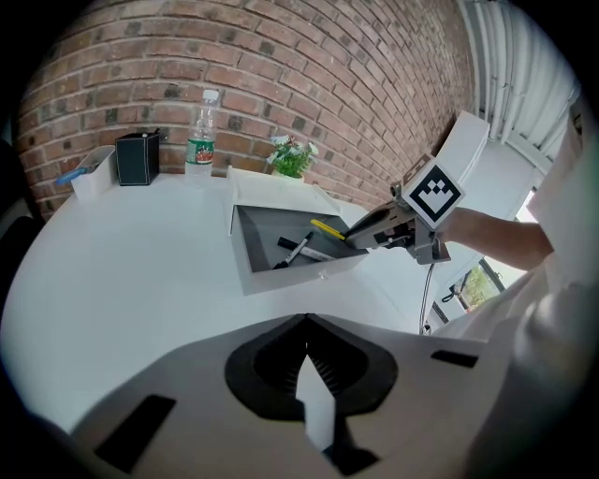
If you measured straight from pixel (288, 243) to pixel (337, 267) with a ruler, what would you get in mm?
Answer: ~96 millimeters
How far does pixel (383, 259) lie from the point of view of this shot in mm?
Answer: ~414 millimeters
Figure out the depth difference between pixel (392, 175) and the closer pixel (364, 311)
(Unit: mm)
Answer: ~582 millimeters
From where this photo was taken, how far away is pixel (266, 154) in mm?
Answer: ~423 millimeters
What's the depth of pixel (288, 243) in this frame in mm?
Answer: ~253 millimeters
